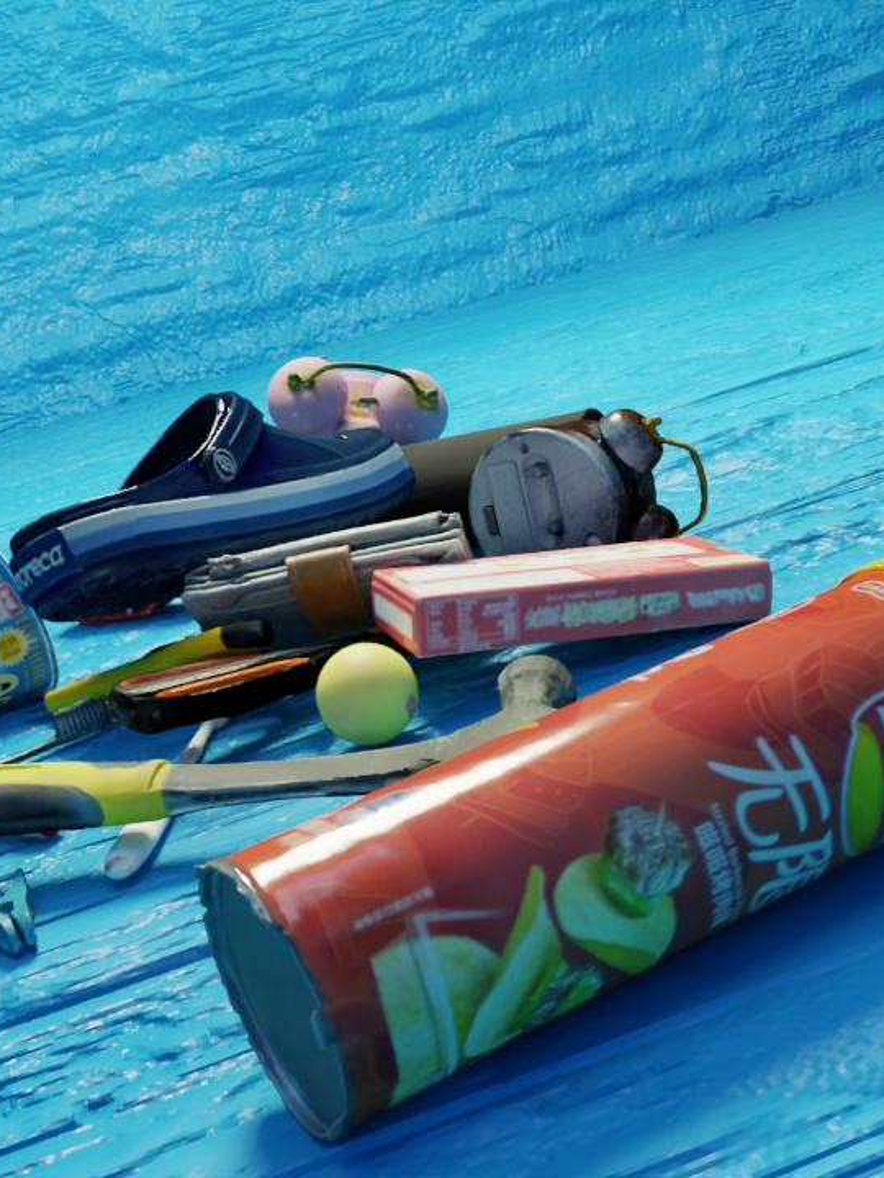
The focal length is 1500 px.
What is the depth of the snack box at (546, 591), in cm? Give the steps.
Opposite edges: (374, 616), (772, 573)
Real span across the line of sight ≈ 16.8 cm
Apparent span = sqrt((772 - 374)^2 + (616 - 573)^2) = 400 px
Distance = focal length * real span / apparent span = 1500 * 16.8 / 400 = 63.0 cm
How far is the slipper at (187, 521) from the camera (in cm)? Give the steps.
Opposite edges: (12, 575), (387, 434)
Real span across the line of sight ≈ 20.2 cm
Apparent span = sqrt((387 - 12)^2 + (575 - 434)^2) = 401 px
Distance = focal length * real span / apparent span = 1500 * 20.2 / 401 = 75.6 cm
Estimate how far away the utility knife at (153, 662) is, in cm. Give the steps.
Opposite edges: (44, 702), (271, 628)
Real span across the line of sight ≈ 11.4 cm
Apparent span = sqrt((271 - 44)^2 + (702 - 628)^2) = 239 px
Distance = focal length * real span / apparent span = 1500 * 11.4 / 239 = 71.5 cm
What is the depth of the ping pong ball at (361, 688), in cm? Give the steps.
Opposite edges: (365, 641), (365, 747)
Real span across the line of sight ≈ 4.2 cm
Apparent span = 747 - 641 = 106 px
Distance = focal length * real span / apparent span = 1500 * 4.2 / 106 = 59.4 cm
